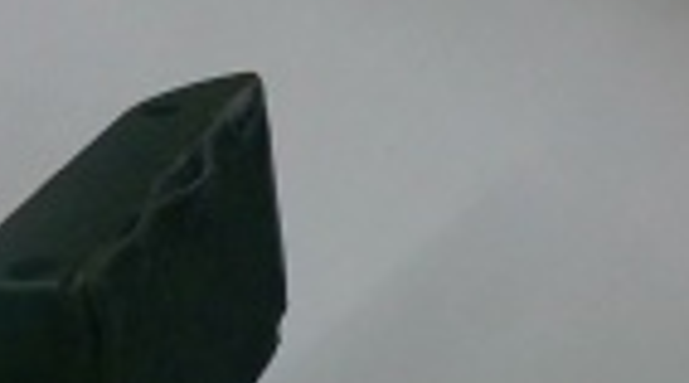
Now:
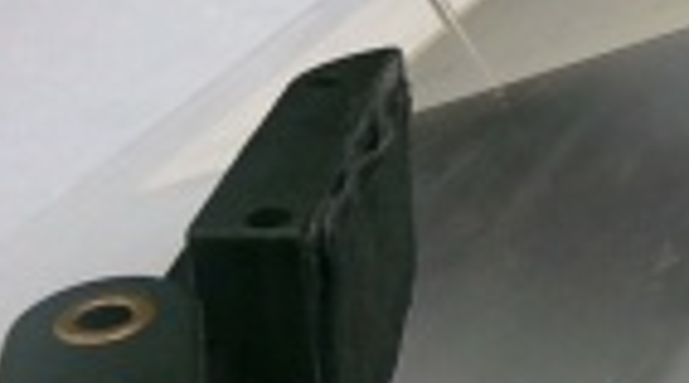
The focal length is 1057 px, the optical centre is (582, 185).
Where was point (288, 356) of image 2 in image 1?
on the gripper
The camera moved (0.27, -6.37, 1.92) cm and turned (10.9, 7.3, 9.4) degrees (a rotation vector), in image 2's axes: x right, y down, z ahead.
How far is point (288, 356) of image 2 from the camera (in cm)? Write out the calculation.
Match in image 1: it moves with the camera, so can't triangulate
Depth by eye ≈ 8.3 cm
